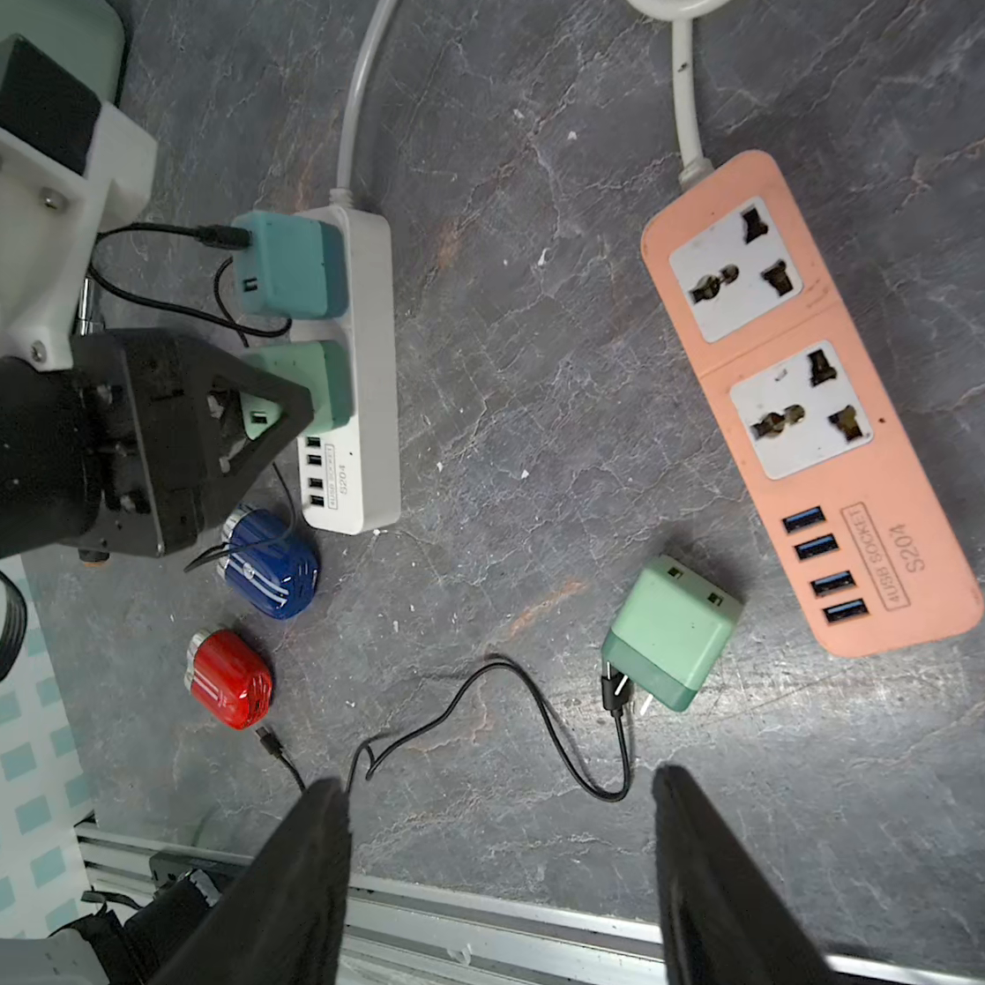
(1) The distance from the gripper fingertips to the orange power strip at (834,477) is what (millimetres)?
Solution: 161 millimetres
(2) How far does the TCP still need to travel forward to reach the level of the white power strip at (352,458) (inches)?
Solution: 9.3 inches
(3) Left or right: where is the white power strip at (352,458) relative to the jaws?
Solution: left
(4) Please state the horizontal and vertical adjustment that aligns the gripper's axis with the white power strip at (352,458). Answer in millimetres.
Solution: left: 81 millimetres, down: 43 millimetres
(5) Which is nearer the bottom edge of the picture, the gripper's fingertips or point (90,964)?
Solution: point (90,964)
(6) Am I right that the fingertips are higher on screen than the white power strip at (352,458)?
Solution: no
